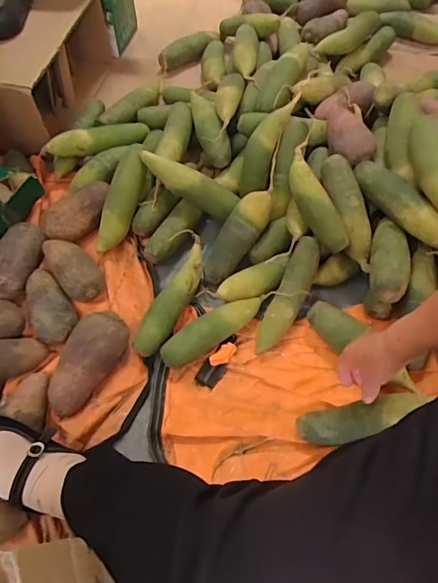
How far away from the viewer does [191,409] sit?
0.662 meters

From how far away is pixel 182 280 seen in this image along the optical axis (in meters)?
0.740

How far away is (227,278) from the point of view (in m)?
0.736

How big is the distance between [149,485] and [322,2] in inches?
48.71

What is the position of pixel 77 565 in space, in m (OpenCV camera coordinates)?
(-0.102, 0.198, 0.305)

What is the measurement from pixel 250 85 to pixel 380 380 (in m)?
0.696

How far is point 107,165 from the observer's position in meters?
0.870

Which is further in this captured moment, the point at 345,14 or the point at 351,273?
the point at 345,14

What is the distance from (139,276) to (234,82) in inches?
20.05

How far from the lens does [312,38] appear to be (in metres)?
1.091

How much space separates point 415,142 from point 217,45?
2.122ft

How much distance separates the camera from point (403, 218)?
0.681 meters

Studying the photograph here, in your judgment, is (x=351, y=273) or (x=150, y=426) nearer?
(x=150, y=426)

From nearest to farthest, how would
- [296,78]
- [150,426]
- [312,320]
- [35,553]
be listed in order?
1. [35,553]
2. [150,426]
3. [312,320]
4. [296,78]

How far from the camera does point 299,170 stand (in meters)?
0.724

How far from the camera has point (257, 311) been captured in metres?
0.737

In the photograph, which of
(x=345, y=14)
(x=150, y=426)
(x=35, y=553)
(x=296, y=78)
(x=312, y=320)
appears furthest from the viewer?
(x=345, y=14)

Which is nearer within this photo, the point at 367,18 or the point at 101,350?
the point at 101,350

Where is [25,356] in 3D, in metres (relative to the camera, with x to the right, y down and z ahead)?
(-0.304, 0.102, 0.666)

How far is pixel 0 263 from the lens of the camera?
74.1cm

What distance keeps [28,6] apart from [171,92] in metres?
0.347

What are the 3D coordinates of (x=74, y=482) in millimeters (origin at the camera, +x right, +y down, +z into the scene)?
(-149, 197, 438)

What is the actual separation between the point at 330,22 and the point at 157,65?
455 mm
